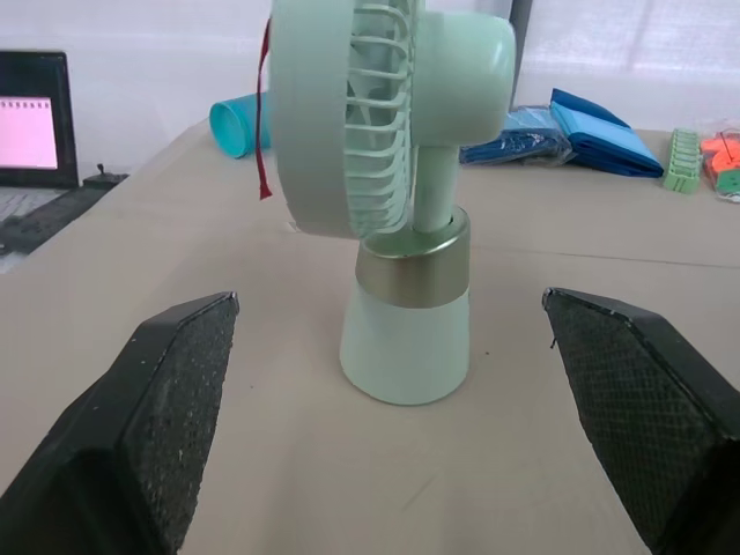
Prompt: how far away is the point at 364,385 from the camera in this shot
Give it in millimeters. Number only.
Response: 251

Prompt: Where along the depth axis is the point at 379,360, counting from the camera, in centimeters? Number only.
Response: 23.9

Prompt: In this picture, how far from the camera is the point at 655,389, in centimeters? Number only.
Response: 6.6

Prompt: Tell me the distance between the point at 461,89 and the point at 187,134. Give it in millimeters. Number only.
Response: 519

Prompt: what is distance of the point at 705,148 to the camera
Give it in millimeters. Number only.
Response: 558

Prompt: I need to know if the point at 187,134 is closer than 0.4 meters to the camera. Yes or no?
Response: No

